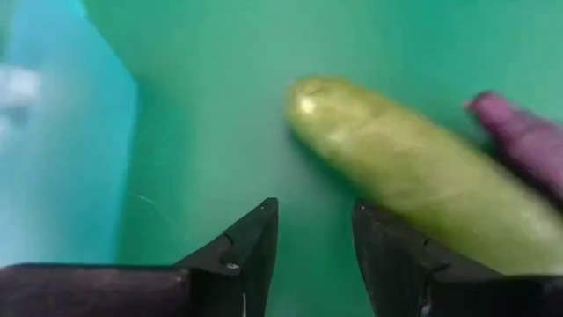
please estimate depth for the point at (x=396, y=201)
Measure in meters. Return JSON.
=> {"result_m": 0.098}
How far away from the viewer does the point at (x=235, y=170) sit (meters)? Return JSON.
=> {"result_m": 0.132}
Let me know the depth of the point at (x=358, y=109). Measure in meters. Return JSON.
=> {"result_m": 0.102}
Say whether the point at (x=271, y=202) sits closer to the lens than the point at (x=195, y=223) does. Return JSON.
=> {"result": true}
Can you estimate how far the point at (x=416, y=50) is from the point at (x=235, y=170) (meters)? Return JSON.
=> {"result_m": 0.107}
